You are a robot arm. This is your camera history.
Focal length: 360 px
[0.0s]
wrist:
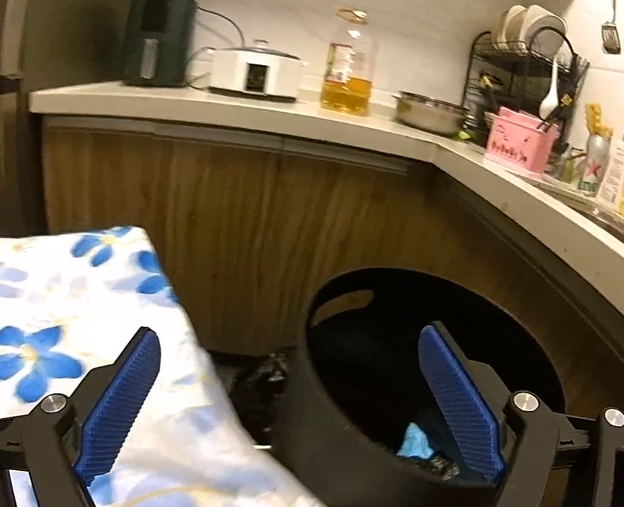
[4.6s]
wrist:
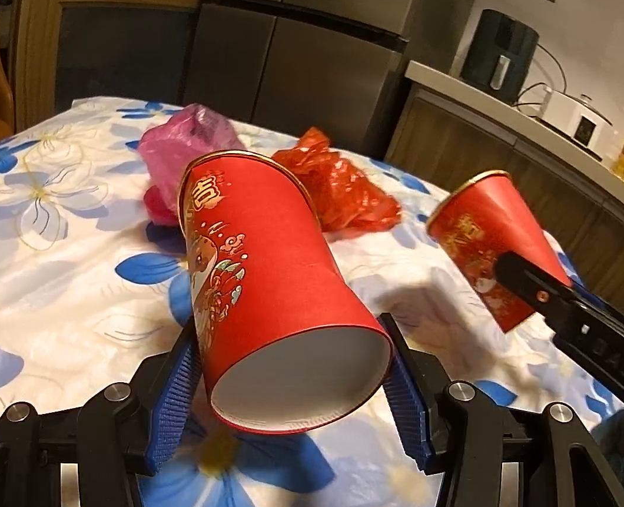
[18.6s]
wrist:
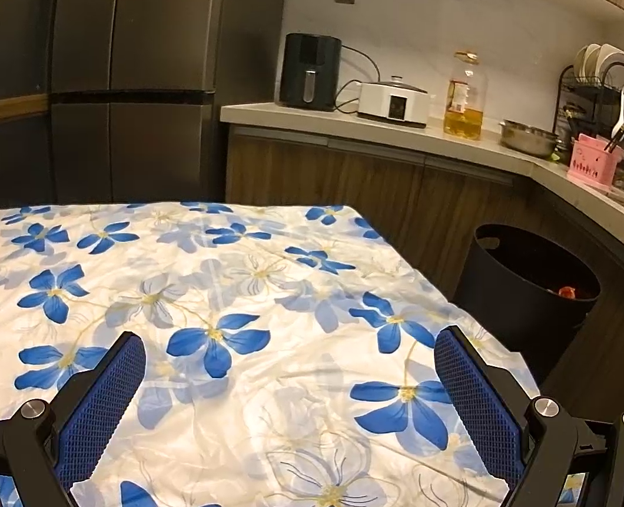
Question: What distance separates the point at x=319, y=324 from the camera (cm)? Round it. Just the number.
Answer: 38

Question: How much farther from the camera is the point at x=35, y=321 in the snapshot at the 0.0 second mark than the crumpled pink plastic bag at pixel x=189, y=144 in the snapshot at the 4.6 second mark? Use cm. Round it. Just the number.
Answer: 8

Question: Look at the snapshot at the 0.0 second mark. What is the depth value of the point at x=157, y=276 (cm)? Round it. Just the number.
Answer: 38

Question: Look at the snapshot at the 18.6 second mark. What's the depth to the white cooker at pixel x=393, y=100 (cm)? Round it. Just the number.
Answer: 116

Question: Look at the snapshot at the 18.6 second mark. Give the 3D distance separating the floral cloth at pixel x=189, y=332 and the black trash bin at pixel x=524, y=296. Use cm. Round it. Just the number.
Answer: 39

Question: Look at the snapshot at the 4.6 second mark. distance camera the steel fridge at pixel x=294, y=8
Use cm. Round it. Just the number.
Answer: 81

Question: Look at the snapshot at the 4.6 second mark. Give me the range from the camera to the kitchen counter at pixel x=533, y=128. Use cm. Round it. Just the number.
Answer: 72

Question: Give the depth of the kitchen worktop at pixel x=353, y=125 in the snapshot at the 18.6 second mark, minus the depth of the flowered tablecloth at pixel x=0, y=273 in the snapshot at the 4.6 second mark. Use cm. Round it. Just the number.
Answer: 85

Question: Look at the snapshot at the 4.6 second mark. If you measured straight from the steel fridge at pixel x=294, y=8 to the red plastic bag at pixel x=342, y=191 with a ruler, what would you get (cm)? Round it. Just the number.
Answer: 82

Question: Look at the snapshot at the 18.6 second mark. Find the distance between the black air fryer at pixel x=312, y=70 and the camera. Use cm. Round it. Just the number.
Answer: 121

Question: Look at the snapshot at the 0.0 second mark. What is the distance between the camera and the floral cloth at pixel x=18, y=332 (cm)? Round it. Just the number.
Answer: 24

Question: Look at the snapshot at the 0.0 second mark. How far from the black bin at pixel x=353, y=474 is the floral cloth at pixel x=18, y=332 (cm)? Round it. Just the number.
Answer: 30

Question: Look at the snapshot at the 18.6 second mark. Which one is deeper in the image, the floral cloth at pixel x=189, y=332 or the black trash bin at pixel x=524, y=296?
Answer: black trash bin

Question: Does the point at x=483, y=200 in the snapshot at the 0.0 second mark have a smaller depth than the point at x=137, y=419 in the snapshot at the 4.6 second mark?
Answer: No

